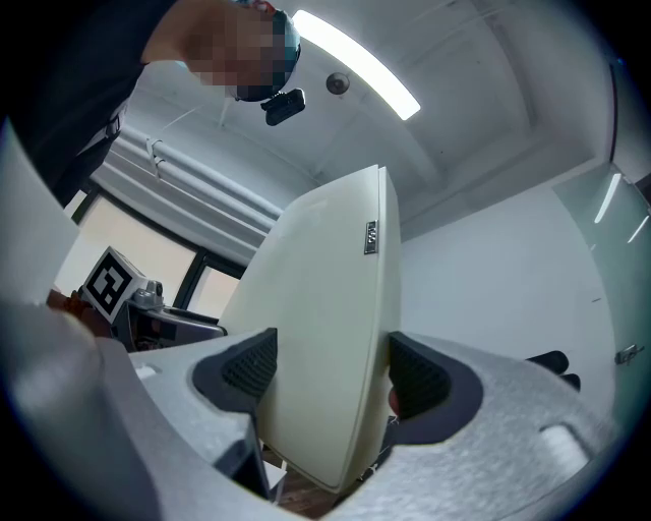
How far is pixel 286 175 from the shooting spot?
190.6 cm

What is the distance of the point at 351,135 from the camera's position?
5.020 feet

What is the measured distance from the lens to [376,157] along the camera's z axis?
1686mm

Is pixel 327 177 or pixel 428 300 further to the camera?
pixel 327 177

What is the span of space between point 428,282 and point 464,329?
1.778ft

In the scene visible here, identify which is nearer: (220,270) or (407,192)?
(220,270)

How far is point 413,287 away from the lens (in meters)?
1.438

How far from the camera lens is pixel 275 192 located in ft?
5.789

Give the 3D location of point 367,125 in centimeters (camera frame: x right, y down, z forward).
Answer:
(45.9, -151.6, 140.3)

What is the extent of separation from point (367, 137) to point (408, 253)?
1465 mm

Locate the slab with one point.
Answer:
(327, 336)

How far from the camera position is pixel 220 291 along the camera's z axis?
1341 millimetres

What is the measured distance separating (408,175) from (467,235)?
1126mm

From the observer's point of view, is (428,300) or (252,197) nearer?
(428,300)

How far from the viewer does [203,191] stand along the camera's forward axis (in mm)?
1216

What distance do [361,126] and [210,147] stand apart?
1885 mm

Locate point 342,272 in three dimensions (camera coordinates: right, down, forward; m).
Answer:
(0.010, 0.010, 0.105)

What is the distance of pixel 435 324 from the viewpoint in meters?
1.084
